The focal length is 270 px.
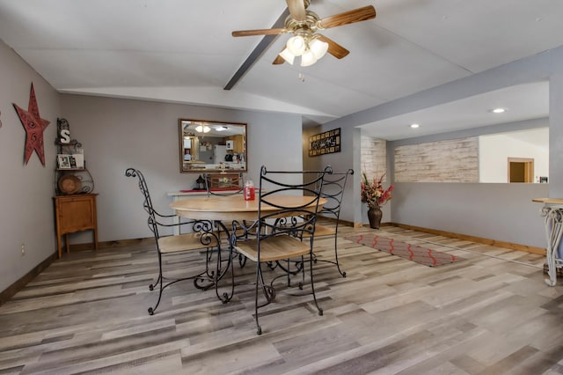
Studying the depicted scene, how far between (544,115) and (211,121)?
16.6 feet

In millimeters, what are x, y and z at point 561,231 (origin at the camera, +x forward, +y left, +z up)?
(2457, -2572, -400)

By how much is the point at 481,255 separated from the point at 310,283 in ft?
8.46

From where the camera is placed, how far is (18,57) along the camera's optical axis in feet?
9.04

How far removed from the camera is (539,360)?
4.97ft

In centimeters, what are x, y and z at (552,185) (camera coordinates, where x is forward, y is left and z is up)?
(269, -273, 2)

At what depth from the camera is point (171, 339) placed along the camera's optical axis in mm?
1747

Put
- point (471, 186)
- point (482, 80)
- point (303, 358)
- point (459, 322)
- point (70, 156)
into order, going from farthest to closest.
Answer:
point (471, 186) > point (70, 156) > point (482, 80) > point (459, 322) > point (303, 358)

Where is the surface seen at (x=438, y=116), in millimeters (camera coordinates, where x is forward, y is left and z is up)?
(4039, -2370, 1069)

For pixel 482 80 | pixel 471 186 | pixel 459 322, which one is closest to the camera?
pixel 459 322

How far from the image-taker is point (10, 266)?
2.44 metres

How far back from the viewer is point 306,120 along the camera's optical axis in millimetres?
6023

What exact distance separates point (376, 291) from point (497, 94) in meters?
2.65

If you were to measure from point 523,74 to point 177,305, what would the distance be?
4005mm

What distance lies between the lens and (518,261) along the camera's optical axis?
3299mm

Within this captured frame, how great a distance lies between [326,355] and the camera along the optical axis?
5.15 feet

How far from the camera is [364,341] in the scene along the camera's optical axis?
169 cm

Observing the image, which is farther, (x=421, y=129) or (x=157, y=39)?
(x=421, y=129)

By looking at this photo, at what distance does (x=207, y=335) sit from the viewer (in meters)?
1.78

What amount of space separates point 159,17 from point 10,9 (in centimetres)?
107

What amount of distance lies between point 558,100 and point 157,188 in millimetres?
5160

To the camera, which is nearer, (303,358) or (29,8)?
(303,358)

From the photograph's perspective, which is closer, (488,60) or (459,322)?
(459,322)
